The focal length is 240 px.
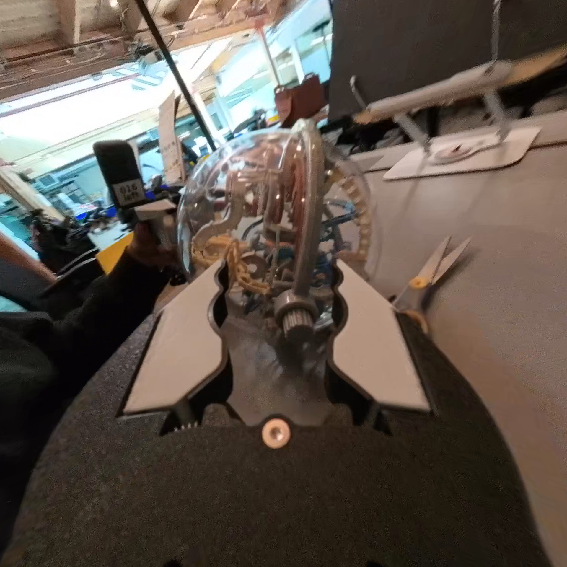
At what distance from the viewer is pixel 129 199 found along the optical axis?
13.67 inches

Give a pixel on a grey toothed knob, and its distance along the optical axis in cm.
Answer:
(299, 316), 14.0 cm

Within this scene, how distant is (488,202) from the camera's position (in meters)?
0.330

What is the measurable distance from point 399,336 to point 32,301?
54.93 inches

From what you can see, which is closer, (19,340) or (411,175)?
(19,340)

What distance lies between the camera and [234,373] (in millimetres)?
271

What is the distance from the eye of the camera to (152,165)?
196.63 inches

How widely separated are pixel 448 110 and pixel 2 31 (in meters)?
6.625

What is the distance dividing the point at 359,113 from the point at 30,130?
7062 millimetres

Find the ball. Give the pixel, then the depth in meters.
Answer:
(260, 199), 0.166 meters

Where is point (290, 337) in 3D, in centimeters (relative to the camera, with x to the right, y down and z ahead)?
(0.4, 3.2, 14.1)

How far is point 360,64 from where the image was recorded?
1.522 feet

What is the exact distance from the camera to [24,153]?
15.373ft

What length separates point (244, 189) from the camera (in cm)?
17.2

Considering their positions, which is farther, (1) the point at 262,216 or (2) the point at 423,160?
(2) the point at 423,160

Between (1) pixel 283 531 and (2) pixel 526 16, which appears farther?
(2) pixel 526 16

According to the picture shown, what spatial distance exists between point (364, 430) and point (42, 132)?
24.170 ft

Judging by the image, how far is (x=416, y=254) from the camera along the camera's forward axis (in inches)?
11.98

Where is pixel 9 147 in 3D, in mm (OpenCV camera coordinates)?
(-5251, -2599, 4556)
